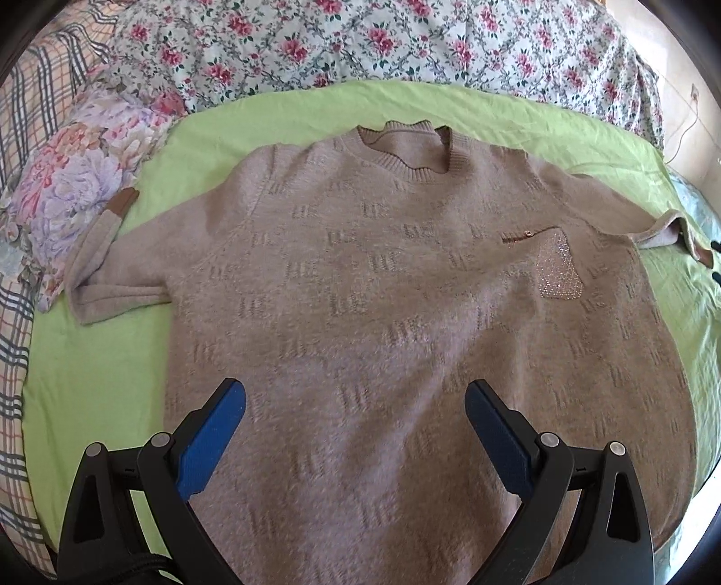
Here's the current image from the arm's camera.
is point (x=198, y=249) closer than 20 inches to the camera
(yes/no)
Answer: yes
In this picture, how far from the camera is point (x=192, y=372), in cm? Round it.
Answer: 16 centimeters
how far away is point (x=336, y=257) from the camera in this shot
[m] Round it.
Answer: 0.22 meters
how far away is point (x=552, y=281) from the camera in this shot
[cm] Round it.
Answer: 20 centimeters
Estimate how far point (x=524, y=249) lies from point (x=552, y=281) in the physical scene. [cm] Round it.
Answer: 4 centimeters
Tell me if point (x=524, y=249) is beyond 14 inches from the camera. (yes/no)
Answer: no
